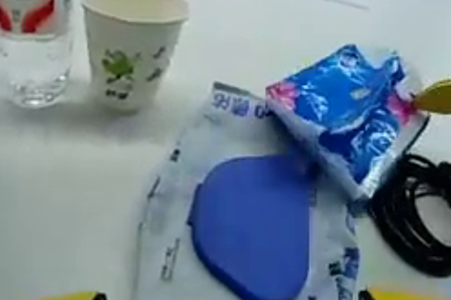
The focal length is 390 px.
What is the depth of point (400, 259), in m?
0.238
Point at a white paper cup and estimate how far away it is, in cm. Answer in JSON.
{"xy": [131, 66], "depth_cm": 24.4}
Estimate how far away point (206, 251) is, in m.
0.196
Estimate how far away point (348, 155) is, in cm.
25.9
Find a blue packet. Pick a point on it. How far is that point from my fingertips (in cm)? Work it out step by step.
Where the fingertips would meet: at (225, 275), depth ≈ 12.4 cm
Blue packet: at (344, 104), depth ≈ 28.0 cm
Forward = object depth - fingertip depth = 28.0 - 12.4 = 15.6 cm
Right of the fingertips ≈ 8.6 cm
Down from the fingertips ≈ -6.8 cm
Straight-line distance = √(forward² + right² + down²) = √(15.6² + 8.6² + (-6.8)²) = 19.1 cm
